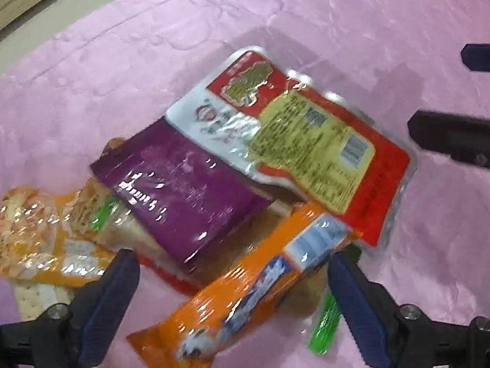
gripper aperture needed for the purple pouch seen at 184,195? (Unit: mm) 50 mm
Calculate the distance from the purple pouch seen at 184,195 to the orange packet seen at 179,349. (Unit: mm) 69 mm
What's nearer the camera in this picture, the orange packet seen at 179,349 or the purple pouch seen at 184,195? The orange packet
